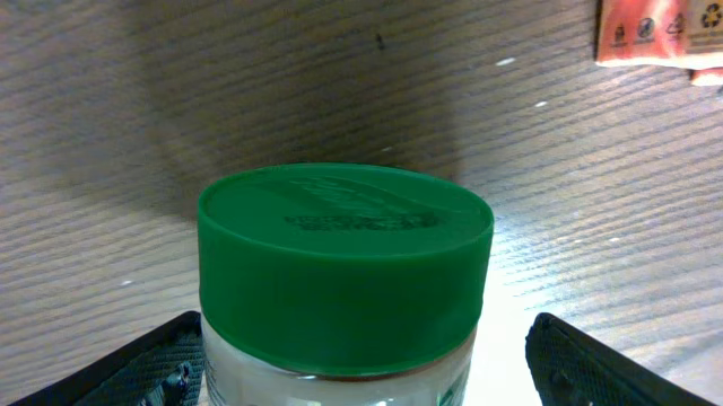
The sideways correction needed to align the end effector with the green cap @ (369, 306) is 0.2 cm to the right.
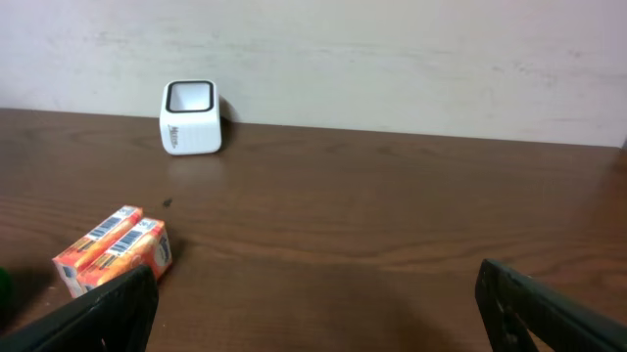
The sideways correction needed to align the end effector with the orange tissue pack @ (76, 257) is 18.3 cm to the left.
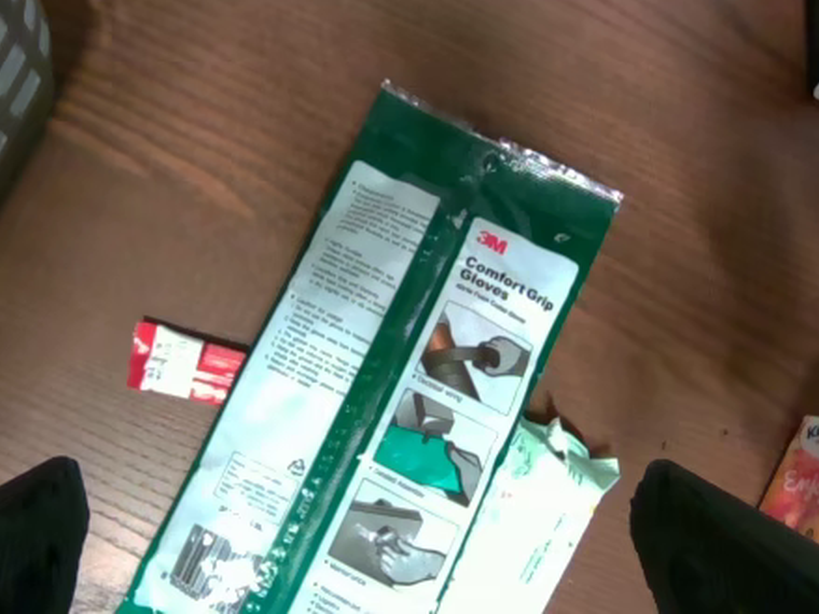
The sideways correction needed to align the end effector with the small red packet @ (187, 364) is 8.4 cm to the left.
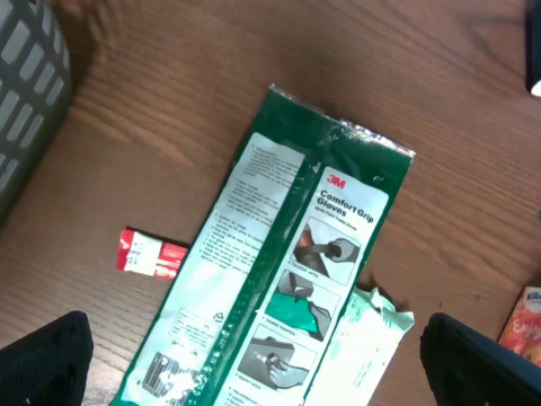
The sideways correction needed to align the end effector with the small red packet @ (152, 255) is 8.4 cm to the left.
